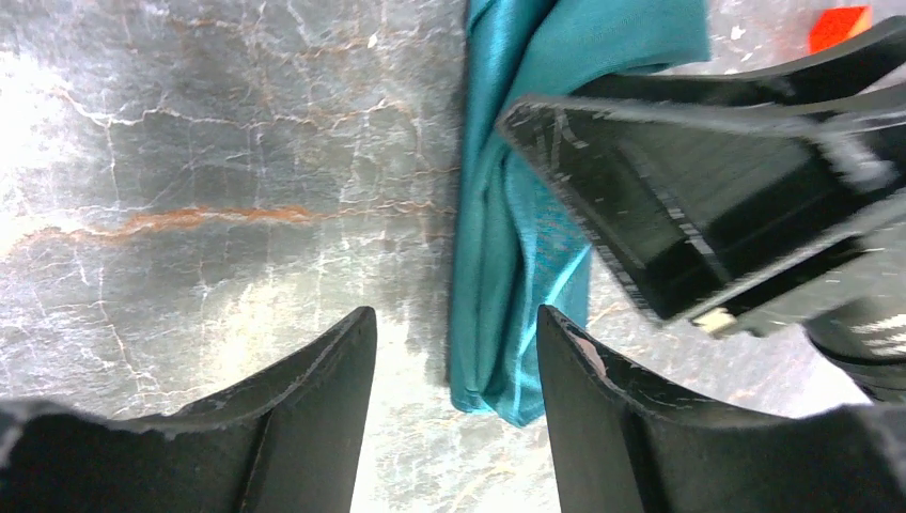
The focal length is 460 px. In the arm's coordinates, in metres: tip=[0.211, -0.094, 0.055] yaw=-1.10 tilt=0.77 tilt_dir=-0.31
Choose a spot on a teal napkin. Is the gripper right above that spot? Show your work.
Teal napkin: pixel (545, 43)
Spot straight below the gripper: (384, 266)
Gap right in the picture ≈ 0.060 m
Gap up in the picture ≈ 0.084 m
Picture right, in the arm's axes = (cos(yaw), sin(yaw)) = (cos(-1.10), sin(-1.10)) = (0.454, -0.891)
Picture up, in the arm's axes = (-sin(yaw), cos(yaw)) = (0.891, 0.454)
Move = gap right * picture right + gap up * picture up = 0.060 * (0.454, -0.891) + 0.084 * (0.891, 0.454) = (0.102, -0.015) m
Goal = tip + move = (0.211, -0.094) + (0.102, -0.015) = (0.313, -0.109) m
Length of the move = sqrt(0.102^2 + (-0.015)^2) = 0.103 m
Lined up (within 0.02 m)? 0.103 >= 0.02, so no
